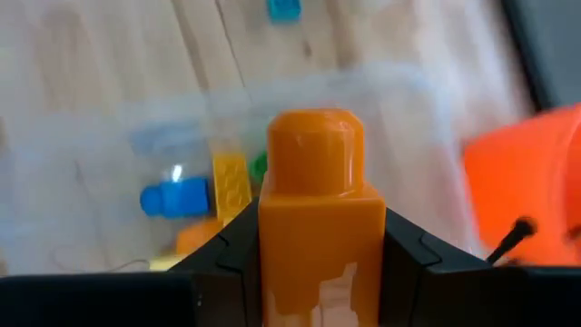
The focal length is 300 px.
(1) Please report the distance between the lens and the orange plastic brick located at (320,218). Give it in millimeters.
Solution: Roughly 72 mm.
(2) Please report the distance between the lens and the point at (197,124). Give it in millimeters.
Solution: Roughly 305 mm.
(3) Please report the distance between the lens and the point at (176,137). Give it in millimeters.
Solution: Roughly 300 mm.
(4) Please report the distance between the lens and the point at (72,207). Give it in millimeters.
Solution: Roughly 277 mm.
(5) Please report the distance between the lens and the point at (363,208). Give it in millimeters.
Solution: Roughly 72 mm.
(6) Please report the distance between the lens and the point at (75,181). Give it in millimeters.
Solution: Roughly 279 mm.
